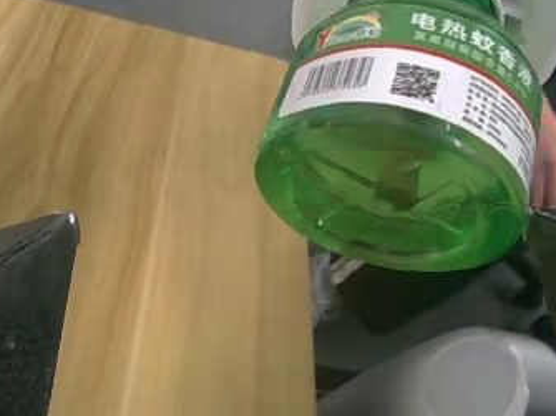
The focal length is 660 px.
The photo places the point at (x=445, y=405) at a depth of 16.2 in.
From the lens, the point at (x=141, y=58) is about 20.4 in away.
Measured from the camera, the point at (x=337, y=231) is 4.4 in away.
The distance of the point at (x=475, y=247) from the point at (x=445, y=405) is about 13.2 in.
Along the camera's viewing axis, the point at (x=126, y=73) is 19.5 in out.
